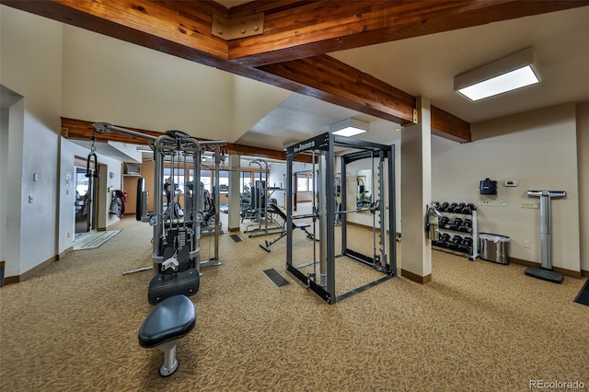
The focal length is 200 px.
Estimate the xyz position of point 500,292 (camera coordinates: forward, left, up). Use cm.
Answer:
(273, -279, -131)

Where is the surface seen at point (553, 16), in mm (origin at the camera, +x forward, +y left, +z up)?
(1630, -2102, 1460)

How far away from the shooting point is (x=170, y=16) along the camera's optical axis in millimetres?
1432

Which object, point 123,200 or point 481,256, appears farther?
point 123,200

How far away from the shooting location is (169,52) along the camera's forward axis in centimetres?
156

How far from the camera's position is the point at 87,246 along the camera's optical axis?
4762 mm

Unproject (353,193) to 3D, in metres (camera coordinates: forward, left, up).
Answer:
(7.22, -2.13, 0.08)

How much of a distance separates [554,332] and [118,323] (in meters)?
4.39

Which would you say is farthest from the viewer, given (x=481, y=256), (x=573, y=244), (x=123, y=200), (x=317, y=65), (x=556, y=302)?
(x=123, y=200)

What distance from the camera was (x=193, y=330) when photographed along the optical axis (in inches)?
79.6

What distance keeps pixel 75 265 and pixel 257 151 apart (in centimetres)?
474

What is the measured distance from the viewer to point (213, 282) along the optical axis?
3027 mm

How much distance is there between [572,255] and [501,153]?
1.94 meters

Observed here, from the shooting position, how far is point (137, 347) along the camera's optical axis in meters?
1.80

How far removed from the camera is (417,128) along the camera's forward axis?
303 centimetres

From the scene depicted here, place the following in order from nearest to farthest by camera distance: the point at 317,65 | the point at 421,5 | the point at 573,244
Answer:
the point at 421,5 < the point at 317,65 < the point at 573,244

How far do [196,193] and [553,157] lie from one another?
583 cm

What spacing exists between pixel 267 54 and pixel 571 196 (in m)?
4.98

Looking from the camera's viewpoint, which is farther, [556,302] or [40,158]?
[40,158]

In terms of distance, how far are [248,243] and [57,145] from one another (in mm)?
4162

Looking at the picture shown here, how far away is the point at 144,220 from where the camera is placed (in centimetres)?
303

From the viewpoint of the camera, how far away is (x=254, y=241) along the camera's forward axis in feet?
17.7

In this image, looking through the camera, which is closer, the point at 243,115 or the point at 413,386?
the point at 413,386
